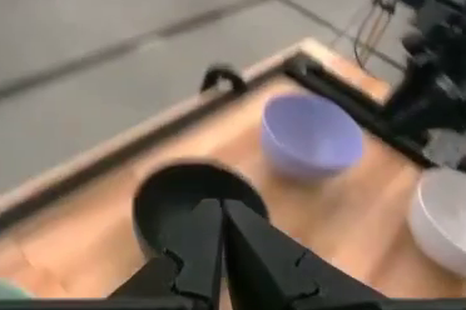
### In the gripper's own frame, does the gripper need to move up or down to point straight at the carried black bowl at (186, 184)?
down

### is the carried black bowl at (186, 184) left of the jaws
Yes.

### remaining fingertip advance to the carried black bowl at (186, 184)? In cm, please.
34.1

